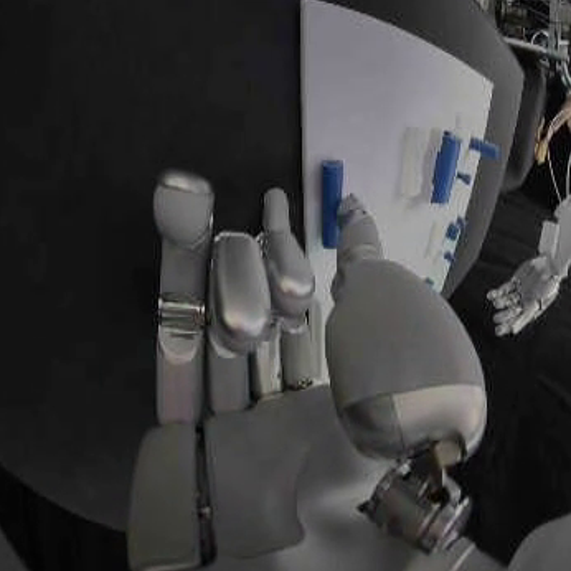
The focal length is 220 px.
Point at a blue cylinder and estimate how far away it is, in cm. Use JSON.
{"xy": [446, 167], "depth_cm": 19.9}
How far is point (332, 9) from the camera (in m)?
0.10
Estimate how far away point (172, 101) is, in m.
0.08
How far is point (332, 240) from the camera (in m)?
0.16
